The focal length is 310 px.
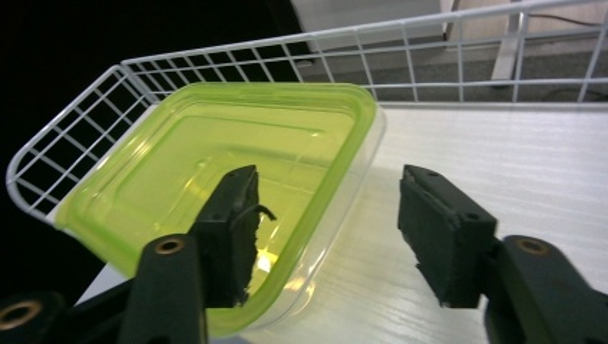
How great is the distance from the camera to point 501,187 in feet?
0.459

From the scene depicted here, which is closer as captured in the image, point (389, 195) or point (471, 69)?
point (389, 195)

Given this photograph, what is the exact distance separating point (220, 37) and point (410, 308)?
147.3 centimetres

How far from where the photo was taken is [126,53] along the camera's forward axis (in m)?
1.089

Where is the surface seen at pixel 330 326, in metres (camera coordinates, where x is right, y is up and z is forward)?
(0.011, -0.063, 0.126)

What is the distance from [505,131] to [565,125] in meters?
0.026

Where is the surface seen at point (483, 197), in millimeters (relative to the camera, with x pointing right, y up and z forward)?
(81, -12, 140)

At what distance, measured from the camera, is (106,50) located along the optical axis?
1034mm

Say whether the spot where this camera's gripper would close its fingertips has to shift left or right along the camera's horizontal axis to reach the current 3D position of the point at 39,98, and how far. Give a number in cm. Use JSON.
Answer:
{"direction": "left", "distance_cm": 78.7}

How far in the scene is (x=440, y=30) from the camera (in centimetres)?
152.6

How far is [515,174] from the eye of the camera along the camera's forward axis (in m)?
0.142

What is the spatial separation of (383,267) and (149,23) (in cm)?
130.1

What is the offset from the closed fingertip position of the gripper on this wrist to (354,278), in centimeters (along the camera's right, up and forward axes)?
(1.3, -4.0, 2.2)

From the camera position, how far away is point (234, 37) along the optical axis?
4.703ft

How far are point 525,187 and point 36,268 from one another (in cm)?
124.9

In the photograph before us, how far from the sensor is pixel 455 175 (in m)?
0.148

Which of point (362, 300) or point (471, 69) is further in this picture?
point (471, 69)

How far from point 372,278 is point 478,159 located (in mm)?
76

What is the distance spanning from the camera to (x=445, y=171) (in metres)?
0.151

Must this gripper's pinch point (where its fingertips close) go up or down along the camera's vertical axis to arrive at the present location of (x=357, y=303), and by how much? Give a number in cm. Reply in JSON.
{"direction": "down", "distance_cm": 4.7}

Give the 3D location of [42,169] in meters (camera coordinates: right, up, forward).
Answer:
(-0.786, 0.005, 0.931)

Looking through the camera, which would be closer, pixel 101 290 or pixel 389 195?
pixel 389 195

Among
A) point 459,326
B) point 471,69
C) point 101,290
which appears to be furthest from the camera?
point 471,69

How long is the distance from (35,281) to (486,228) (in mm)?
1271

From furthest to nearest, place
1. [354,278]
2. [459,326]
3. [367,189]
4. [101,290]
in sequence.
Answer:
[101,290], [367,189], [354,278], [459,326]

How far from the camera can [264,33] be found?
5.126 ft

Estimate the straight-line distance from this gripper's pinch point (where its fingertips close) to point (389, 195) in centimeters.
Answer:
5.3
